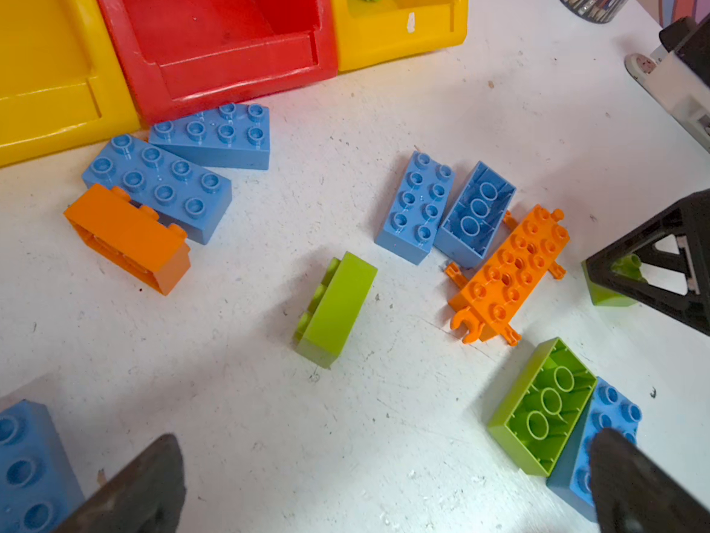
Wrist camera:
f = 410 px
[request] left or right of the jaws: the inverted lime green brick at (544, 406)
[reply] Confirmed: right.
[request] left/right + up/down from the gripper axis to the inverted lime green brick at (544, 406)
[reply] Go 89 mm to the right and 91 mm down.
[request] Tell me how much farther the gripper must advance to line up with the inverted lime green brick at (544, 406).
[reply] Something like 93 mm.
